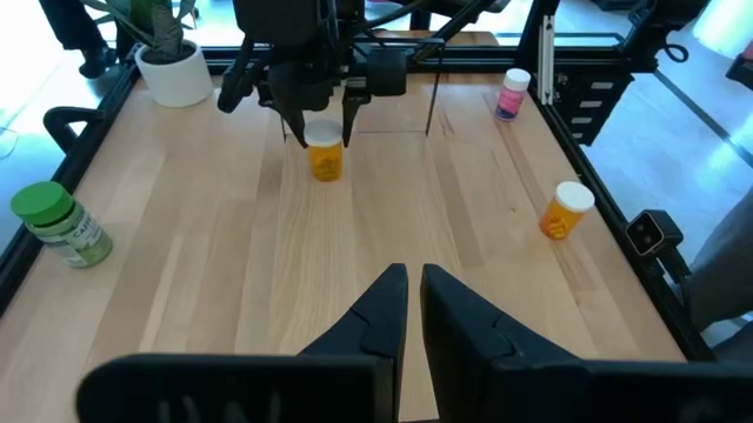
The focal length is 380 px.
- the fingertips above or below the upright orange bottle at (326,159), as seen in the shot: below
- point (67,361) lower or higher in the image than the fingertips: lower
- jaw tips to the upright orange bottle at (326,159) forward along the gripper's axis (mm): 348
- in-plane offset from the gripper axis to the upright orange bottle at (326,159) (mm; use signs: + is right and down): [-75, 36]
